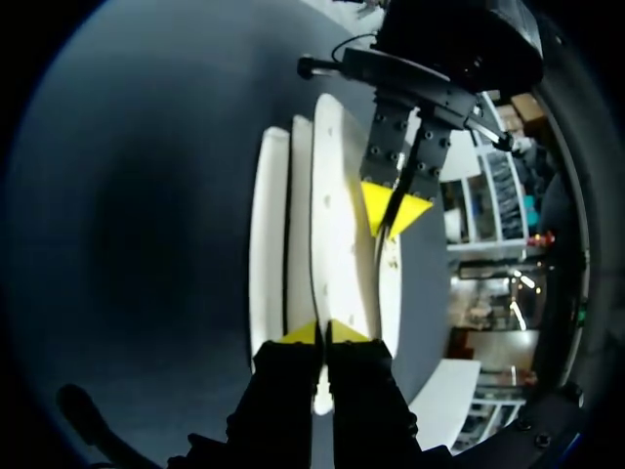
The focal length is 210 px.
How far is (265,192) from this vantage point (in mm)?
142

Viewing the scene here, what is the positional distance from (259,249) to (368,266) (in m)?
0.082

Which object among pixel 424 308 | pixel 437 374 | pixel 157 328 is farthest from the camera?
pixel 437 374

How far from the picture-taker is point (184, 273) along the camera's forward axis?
0.334 ft

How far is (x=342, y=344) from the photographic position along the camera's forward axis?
0.253 ft

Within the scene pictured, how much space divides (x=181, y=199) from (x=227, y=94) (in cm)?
9.5

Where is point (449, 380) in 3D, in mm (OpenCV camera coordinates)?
(348, 377, 393)

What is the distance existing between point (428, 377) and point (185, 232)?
0.610m

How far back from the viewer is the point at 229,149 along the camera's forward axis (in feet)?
0.414

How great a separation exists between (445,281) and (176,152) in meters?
0.644

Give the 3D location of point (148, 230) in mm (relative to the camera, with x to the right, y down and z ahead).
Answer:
(-99, -7, 87)

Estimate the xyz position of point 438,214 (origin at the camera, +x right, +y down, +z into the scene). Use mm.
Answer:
(323, -78, 507)

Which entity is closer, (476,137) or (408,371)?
(408,371)

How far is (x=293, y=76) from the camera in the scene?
0.172 meters

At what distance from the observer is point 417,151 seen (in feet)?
0.400

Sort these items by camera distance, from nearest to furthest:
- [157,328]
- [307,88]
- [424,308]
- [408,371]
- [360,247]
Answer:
[157,328] → [360,247] → [307,88] → [408,371] → [424,308]

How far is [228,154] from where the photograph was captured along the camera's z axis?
0.125 m

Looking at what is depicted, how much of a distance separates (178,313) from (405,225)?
0.533 ft

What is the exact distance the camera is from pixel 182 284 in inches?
3.94

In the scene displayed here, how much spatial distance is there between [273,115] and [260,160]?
2.01 inches

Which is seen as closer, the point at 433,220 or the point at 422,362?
the point at 422,362

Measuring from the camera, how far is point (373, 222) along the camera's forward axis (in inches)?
5.68

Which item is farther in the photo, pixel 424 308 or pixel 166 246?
pixel 424 308
